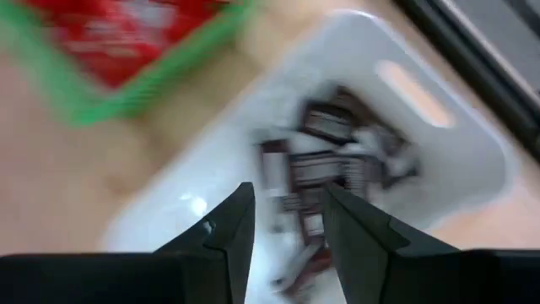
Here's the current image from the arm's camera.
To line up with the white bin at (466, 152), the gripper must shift right.
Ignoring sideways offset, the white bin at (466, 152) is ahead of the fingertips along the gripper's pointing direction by 0.059 meters.
